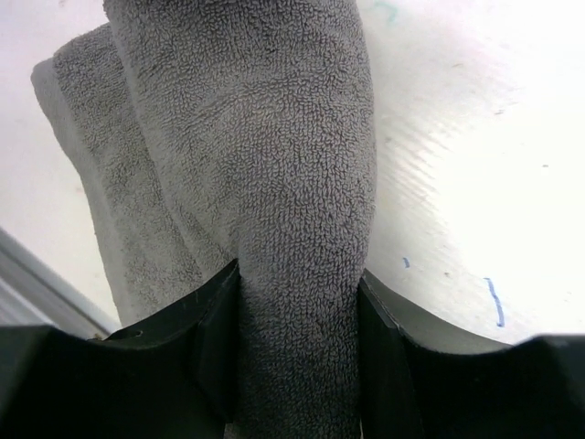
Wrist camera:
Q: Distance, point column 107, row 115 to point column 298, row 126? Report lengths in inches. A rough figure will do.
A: About 5 in, straight-line.
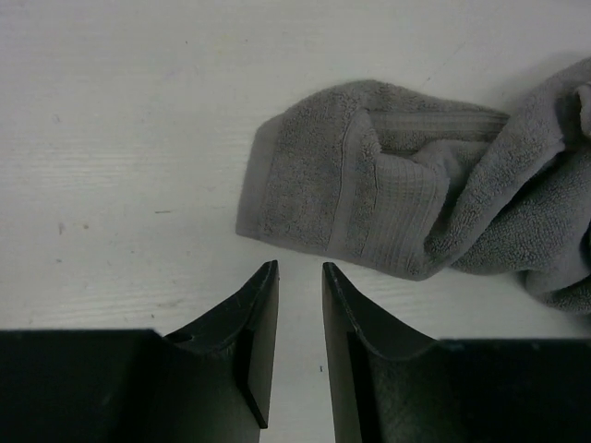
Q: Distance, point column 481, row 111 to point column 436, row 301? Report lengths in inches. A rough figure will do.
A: About 5 in, straight-line.
